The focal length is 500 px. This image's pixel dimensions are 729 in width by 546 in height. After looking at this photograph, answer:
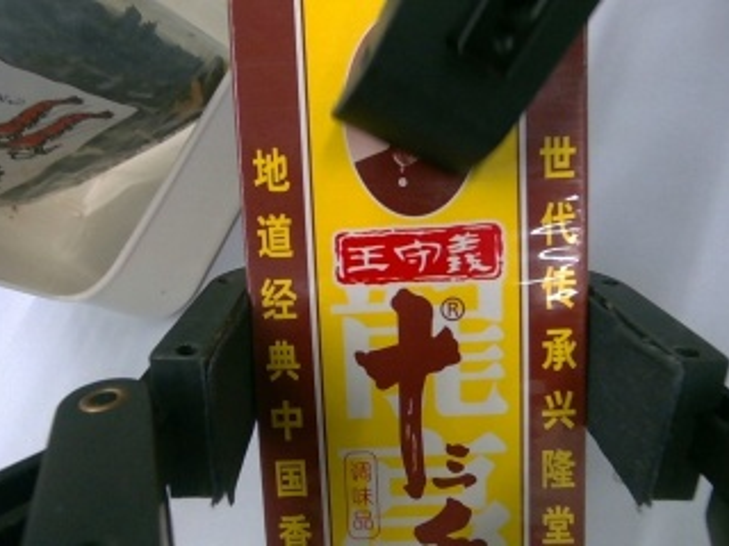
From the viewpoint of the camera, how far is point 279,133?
74mm

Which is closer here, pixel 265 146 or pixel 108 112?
pixel 265 146

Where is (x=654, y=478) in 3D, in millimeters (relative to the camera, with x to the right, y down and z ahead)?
(39, 27, 66)

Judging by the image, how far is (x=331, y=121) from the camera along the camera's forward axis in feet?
0.243

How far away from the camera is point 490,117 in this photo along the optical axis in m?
0.071

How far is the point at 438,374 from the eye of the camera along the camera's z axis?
78 millimetres

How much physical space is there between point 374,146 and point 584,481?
63mm

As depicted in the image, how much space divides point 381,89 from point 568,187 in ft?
0.104

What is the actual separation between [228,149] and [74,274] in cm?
11.6

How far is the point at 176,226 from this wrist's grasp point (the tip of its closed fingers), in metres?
0.129

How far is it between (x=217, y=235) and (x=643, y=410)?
196 mm

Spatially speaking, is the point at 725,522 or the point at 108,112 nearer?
the point at 725,522

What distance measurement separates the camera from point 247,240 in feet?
0.250

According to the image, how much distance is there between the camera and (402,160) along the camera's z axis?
0.244 ft

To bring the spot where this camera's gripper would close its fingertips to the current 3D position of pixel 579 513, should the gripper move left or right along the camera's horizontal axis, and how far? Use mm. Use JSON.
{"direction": "right", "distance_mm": 27}

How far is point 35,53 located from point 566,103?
0.143 meters

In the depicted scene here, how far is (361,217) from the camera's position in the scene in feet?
0.247

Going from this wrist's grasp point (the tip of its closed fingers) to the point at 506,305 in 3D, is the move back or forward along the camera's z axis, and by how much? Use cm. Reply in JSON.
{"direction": "back", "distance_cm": 3.7}

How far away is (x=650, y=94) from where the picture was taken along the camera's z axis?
6.86 inches

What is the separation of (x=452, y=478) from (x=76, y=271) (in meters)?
0.253

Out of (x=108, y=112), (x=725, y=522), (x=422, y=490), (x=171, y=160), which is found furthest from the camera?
(x=171, y=160)

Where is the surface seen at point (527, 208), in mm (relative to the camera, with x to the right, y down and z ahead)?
(25, -10, 75)

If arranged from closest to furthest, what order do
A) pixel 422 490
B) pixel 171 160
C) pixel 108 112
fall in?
pixel 422 490
pixel 108 112
pixel 171 160

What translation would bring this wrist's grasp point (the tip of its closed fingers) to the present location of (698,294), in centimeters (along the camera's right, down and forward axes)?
(9.0, -0.1, 3.2)

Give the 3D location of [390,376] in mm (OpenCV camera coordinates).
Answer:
(4, 16, 78)

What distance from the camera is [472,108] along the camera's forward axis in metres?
0.070

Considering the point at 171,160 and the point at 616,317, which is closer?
the point at 616,317
